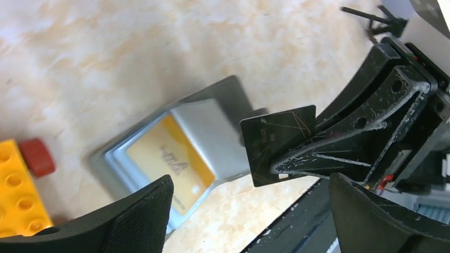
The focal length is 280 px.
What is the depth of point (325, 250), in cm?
46.1
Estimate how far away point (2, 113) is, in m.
0.185
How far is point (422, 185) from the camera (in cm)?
44.2
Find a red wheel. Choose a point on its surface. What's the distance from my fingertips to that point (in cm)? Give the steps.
Where the fingertips would meet: pixel (252, 179), depth ≈ 14.9 cm
Red wheel: pixel (34, 151), depth ≈ 17.6 cm
Forward = object depth − fingertip depth = 17.6 − 14.9 = 2.7 cm
Right of the fingertips ≈ -14.1 cm
Down from the fingertips ≈ -1.4 cm
Total distance = √(forward² + right² + down²) = √(2.7² + (-14.1)² + (-1.4)²) = 14.4 cm
